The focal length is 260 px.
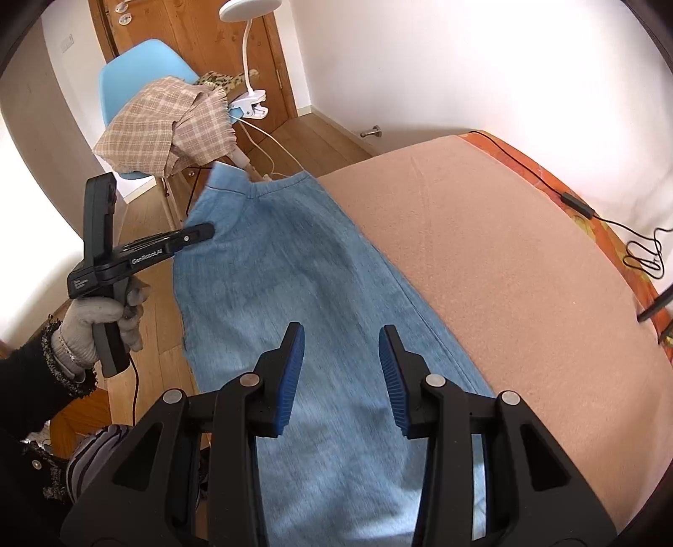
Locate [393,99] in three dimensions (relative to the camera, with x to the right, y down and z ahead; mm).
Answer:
(180, -542, 714)

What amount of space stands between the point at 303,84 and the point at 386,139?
34.79 inches

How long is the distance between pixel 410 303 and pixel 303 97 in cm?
162.5

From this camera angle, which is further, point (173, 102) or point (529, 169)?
point (173, 102)

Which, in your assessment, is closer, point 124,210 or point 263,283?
point 263,283

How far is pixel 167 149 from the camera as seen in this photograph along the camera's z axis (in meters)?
0.43

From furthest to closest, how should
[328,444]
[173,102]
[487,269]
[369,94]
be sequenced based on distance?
[369,94]
[173,102]
[487,269]
[328,444]

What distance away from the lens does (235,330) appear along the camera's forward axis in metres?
0.24

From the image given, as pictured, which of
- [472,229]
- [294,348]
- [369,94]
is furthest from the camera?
[369,94]

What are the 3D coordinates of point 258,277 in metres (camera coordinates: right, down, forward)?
(-0.089, 0.014, 0.281)

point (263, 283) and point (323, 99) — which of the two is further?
point (323, 99)

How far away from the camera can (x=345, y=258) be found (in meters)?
0.28

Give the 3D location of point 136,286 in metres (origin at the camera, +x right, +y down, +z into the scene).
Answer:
(-0.216, 0.023, 0.215)

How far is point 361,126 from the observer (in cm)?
101.2

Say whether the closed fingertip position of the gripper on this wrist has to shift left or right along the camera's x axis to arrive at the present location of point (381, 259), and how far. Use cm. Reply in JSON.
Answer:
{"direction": "right", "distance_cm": 4.5}

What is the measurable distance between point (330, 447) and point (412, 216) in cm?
27.4

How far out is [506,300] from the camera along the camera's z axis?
0.23 meters

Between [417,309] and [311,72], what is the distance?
148.6cm

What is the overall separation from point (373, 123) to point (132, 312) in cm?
99.2

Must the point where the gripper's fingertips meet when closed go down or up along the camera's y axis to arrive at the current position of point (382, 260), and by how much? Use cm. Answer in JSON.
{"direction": "up", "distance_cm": 4.1}

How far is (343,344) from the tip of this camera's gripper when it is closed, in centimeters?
10.3

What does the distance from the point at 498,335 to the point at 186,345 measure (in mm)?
316

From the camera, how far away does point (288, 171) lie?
1.07 metres

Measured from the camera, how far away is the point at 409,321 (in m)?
0.23

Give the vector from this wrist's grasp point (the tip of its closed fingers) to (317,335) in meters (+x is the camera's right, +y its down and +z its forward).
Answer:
(-0.020, 0.029, 0.104)

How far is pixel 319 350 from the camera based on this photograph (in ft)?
0.74

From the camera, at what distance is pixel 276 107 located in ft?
4.38
